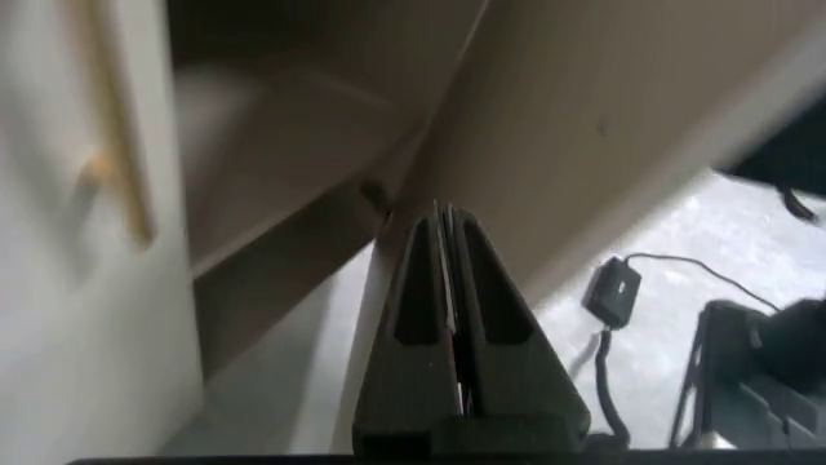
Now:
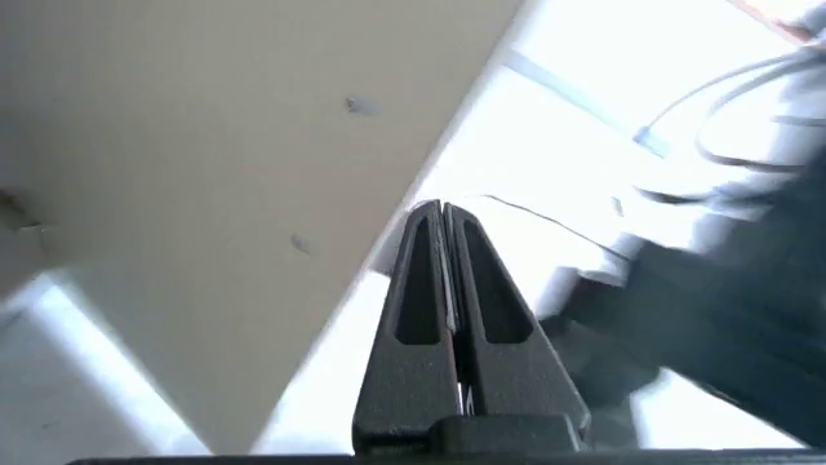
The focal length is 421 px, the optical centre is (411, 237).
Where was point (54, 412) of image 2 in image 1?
[349, 355]
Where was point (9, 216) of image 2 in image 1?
[365, 204]
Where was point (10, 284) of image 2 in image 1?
[347, 253]
